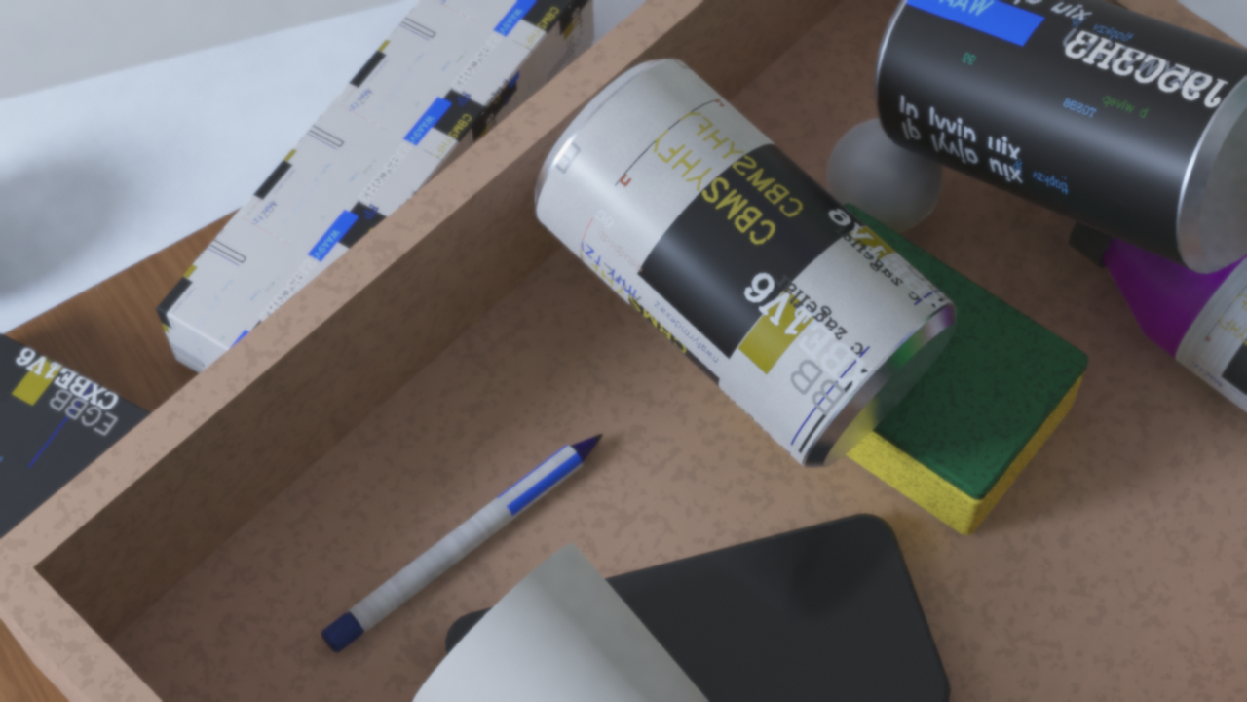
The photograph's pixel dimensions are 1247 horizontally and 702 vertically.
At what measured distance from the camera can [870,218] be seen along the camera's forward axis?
0.694 metres

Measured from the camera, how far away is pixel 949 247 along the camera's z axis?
728mm

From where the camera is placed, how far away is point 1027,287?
2.362ft

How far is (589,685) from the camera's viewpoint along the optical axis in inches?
22.77

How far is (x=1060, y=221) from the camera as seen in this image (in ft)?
2.403

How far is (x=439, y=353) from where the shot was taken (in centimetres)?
71.0

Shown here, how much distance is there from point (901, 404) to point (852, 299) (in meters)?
0.071

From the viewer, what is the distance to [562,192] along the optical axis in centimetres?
62.8

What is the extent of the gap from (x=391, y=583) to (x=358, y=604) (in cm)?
1.2

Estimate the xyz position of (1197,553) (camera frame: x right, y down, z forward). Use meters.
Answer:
(0.184, 0.065, 0.671)

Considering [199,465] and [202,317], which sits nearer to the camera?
[199,465]

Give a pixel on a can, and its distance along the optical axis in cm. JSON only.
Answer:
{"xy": [741, 260], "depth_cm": 60.7}

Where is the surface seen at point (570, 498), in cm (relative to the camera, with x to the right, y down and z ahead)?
(-1.7, 4.8, 68.3)

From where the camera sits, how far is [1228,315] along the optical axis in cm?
66.4

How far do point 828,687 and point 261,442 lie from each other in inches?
7.52

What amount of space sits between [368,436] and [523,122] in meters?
0.117

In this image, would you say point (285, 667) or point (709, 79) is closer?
point (285, 667)

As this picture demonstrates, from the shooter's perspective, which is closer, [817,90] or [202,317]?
[202,317]
